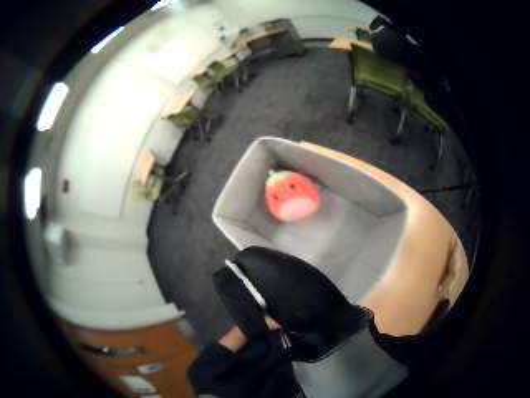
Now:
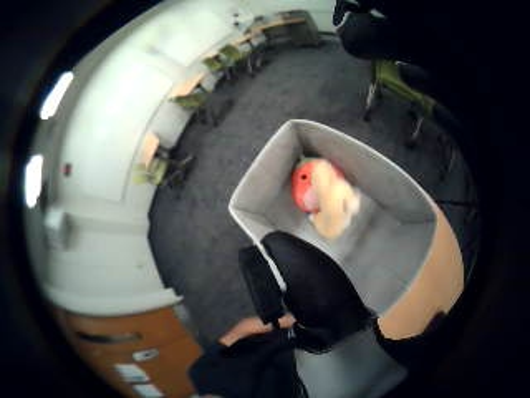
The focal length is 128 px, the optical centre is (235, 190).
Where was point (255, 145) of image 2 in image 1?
hidden
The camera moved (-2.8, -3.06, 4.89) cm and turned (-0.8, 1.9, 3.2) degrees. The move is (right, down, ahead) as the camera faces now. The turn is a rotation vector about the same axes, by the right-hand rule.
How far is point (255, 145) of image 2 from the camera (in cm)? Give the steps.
Same point in image 1: hidden, so can't triangulate
Depth by eye ≈ 147.5 cm
